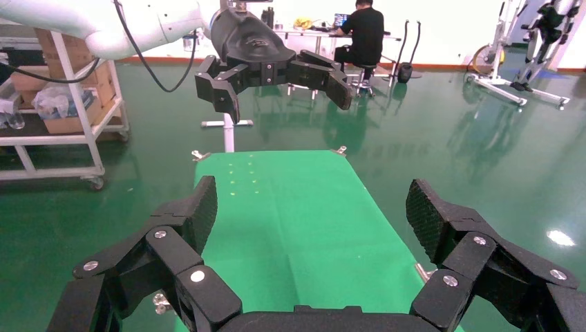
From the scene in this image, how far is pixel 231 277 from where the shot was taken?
2.562 feet

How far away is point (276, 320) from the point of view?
6.8 cm
